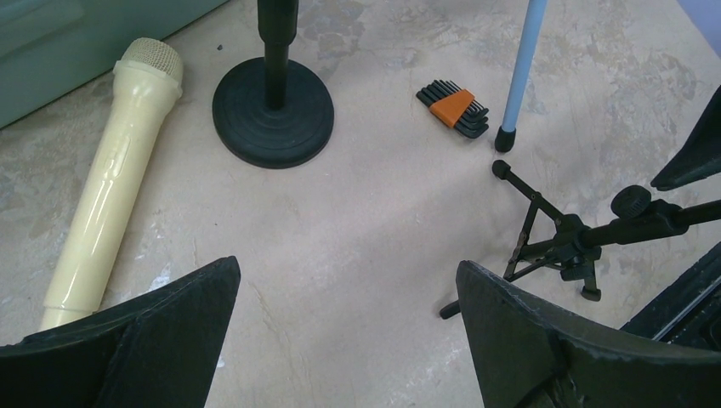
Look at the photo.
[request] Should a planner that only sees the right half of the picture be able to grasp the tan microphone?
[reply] No
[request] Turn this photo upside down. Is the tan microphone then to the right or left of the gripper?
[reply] Right
